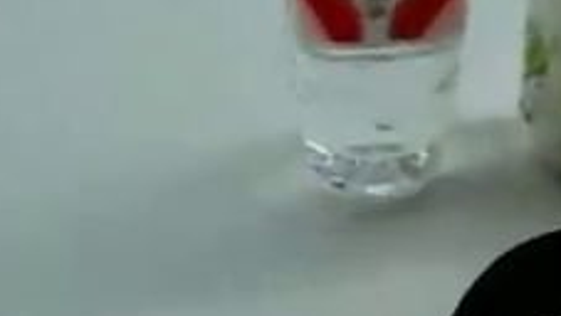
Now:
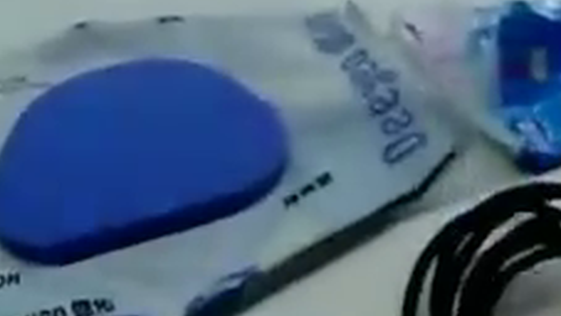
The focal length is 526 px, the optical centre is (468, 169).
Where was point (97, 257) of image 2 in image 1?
out of view
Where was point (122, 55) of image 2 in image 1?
out of view
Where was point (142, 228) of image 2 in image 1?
out of view
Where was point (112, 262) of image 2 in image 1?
out of view
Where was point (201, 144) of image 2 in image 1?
out of view
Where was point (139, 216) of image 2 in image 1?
out of view
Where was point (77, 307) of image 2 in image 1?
out of view
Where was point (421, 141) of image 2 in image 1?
out of view
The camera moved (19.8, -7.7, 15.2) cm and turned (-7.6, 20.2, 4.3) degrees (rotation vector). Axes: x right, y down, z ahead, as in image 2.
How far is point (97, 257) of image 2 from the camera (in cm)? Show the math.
Match in image 1: out of view, so can't triangulate
Depth ≈ 12.5 cm
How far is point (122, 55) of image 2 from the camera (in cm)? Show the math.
Match in image 1: out of view, so can't triangulate
Depth ≈ 16.6 cm
